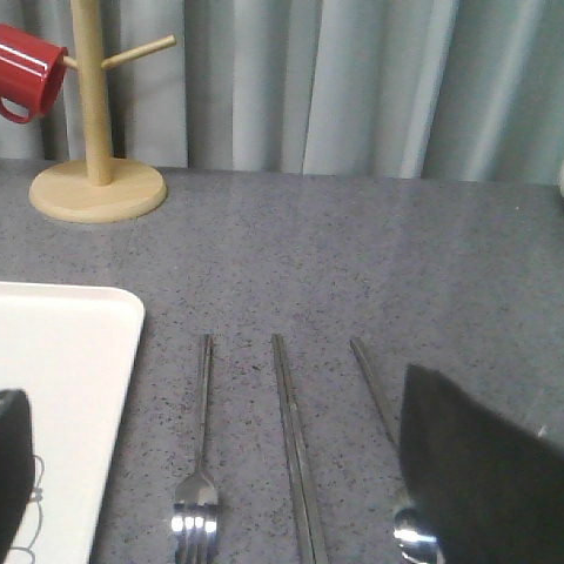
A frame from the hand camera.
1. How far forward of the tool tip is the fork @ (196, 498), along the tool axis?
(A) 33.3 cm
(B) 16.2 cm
B
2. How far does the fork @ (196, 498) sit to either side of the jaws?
Left 1.2 cm
